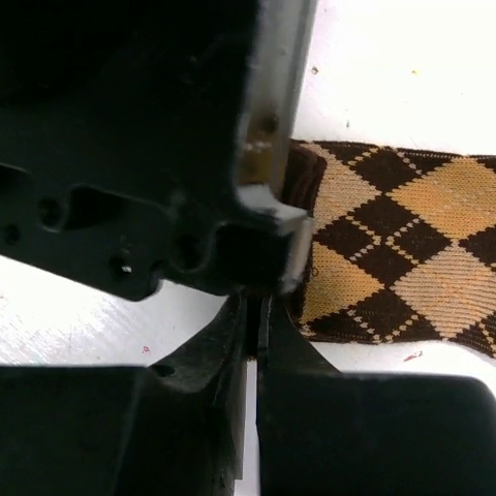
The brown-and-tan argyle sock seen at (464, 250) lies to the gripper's right.
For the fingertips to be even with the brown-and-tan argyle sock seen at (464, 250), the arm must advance 0.02 m.
